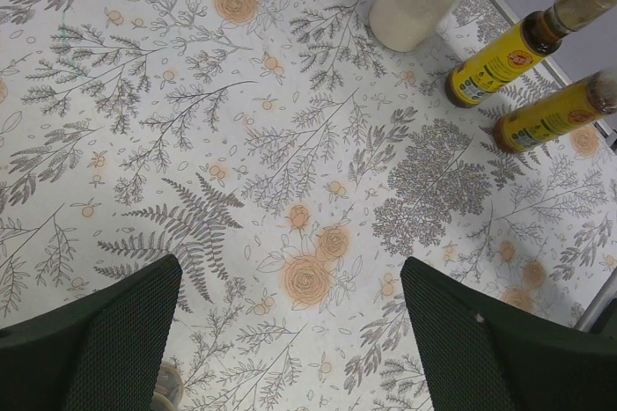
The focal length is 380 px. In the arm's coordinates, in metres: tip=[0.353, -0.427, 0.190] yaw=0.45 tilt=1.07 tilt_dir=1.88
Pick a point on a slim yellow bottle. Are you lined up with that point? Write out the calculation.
Slim yellow bottle: at (527, 43)
Where the gripper would land if lowered straight down: (241, 274)
Error right in the image ≈ 0.209 m
Error up in the image ≈ 0.179 m
Image right, in the arm's axes = (cos(yaw), sin(yaw)) = (cos(0.45), sin(0.45)) = (0.900, 0.435)
Image up, in the arm's axes = (-sin(yaw), cos(yaw)) = (-0.435, 0.900)
Move = error right × image right + error up × image up = 0.209 × (0.900, 0.435) + 0.179 × (-0.435, 0.900) = (0.110, 0.252) m
Target = tip + move = (0.353, -0.427) + (0.110, 0.252) = (0.463, -0.175) m
Distance to move = √(0.110² + 0.252²) = 0.275 m
Lined up (within 0.02 m)? 0.275 ≥ 0.02, so no
